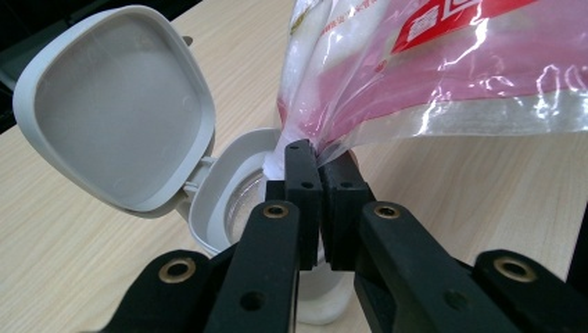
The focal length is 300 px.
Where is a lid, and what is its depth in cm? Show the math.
Pixel: (115, 107)
Opposite edges: (55, 39), (189, 172)
Apparent size = √((189 − 55)² + (172 − 39)²) = 189 px
Physical size ≈ 7.5 cm
Distance = focal length × physical size / apparent size = 300 × 7.5 / 189 = 11.9 cm
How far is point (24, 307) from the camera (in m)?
0.24
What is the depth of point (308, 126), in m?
0.13
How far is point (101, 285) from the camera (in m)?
0.24
